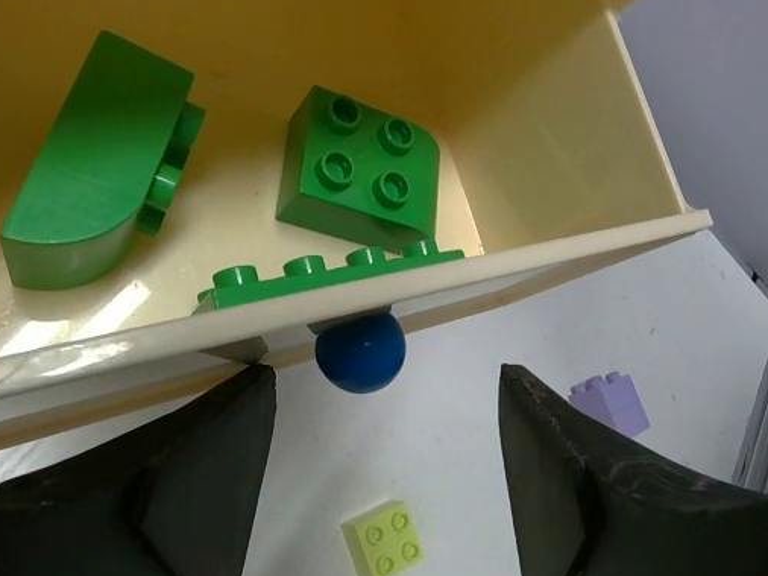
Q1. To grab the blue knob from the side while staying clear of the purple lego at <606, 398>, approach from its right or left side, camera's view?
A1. Left

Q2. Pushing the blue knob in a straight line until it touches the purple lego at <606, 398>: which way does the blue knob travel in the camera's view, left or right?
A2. Right

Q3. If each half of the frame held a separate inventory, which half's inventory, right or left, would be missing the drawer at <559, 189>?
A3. Left

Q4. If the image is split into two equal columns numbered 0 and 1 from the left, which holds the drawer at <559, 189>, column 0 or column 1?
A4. Column 1

